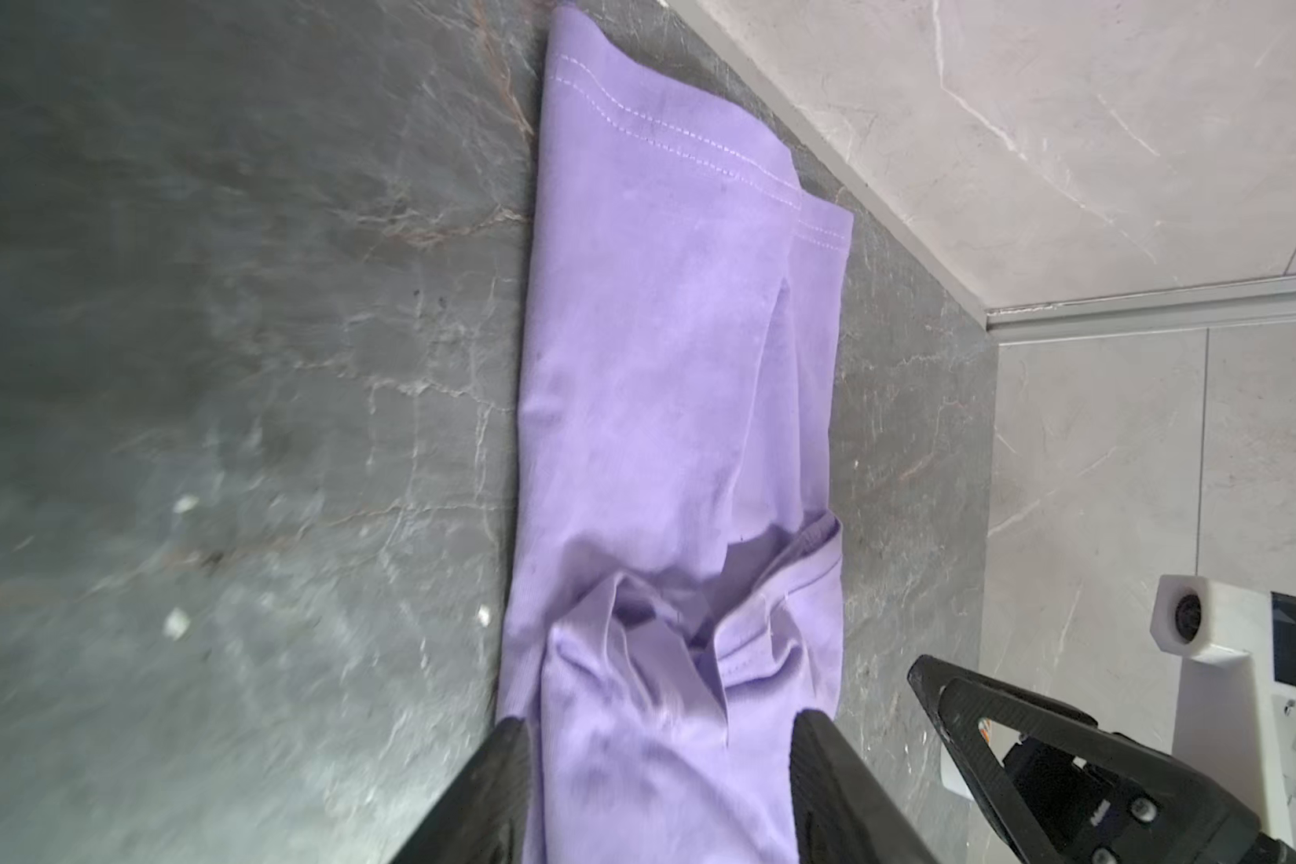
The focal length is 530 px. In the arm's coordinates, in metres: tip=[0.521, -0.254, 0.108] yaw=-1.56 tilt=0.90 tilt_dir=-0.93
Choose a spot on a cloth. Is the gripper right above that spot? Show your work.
Cloth: pixel (671, 633)
Going straight down, the gripper lands at: (444, 641)
Offset right in the image ≈ 0.076 m
Offset up in the image ≈ -0.011 m
Image right, in the arm's axes = (cos(yaw), sin(yaw)) = (cos(-1.56), sin(-1.56)) = (0.011, -1.000)
Image up, in the arm's axes = (-sin(yaw), cos(yaw)) = (1.000, 0.011)
Move = offset right × image right + offset up × image up = 0.076 × (0.011, -1.000) + (-0.011) × (1.000, 0.011) = (-0.010, -0.076) m
New position = tip + move = (0.521, -0.254) + (-0.010, -0.076) = (0.511, -0.330) m
Distance to move = √((-0.010)² + (-0.076)²) = 0.077 m
Lined up (within 0.02 m)? 0.077 ≥ 0.02, so no
